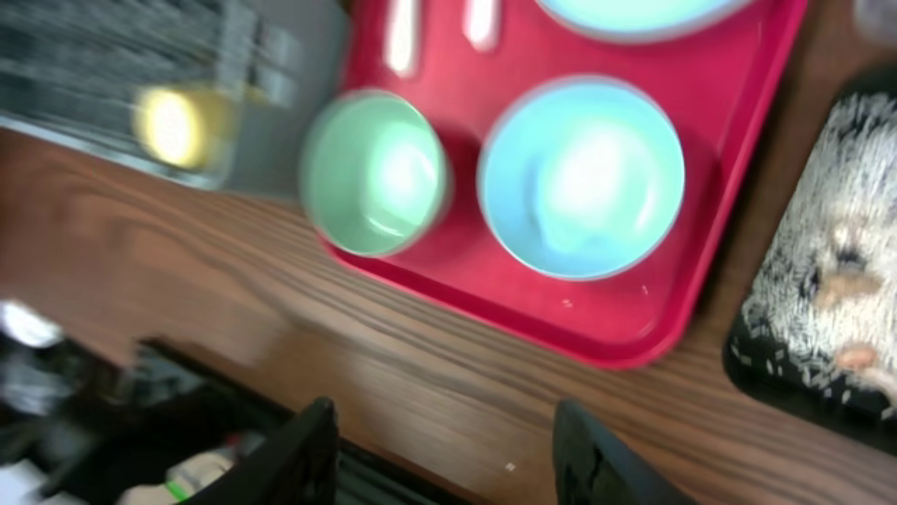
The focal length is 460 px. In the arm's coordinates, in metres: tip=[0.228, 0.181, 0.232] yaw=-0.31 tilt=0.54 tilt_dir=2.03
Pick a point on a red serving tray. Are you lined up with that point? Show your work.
Red serving tray: at (611, 321)
Spot straight below the gripper: (581, 286)
Gap right in the picture ≈ 0.021 m
Gap up in the picture ≈ -0.024 m
Picture right, in the arm's axes = (cos(yaw), sin(yaw)) = (cos(-0.31), sin(-0.31)) = (0.952, -0.305)
Picture up, in the arm's axes = (-sin(yaw), cos(yaw)) = (0.305, 0.952)
Move = gap right × picture right + gap up × picture up = 0.021 × (0.952, -0.305) + (-0.024) × (0.305, 0.952) = (0.013, -0.029) m
Target = tip + move = (0.228, 0.181) + (0.013, -0.029) = (0.241, 0.152) m
Distance to move = √(0.013² + (-0.029)²) = 0.032 m
Lined up (within 0.02 m)? 0.032 ≥ 0.02, so no
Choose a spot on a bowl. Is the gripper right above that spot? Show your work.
Bowl: at (580, 184)
Spot straight below the gripper: (581, 286)
Gap right in the picture ≈ 0.000 m
Gap up in the picture ≈ 0.070 m
Picture right, in the arm's axes = (cos(yaw), sin(yaw)) = (cos(-0.31), sin(-0.31)) = (0.952, -0.305)
Picture up, in the arm's axes = (-sin(yaw), cos(yaw)) = (0.305, 0.952)
Move = gap right × picture right + gap up × picture up = 0.000 × (0.952, -0.305) + 0.070 × (0.305, 0.952) = (0.021, 0.067) m
Target = tip + move = (0.228, 0.181) + (0.021, 0.067) = (0.249, 0.248) m
Distance to move = √(0.021² + 0.067²) = 0.070 m
Lined up (within 0.02 m)? 0.070 ≥ 0.02, so no
